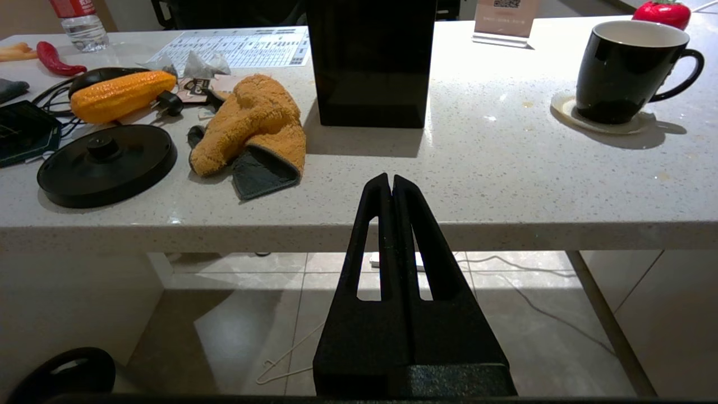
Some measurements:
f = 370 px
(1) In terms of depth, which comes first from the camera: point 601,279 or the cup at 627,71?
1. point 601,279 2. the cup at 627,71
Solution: 2
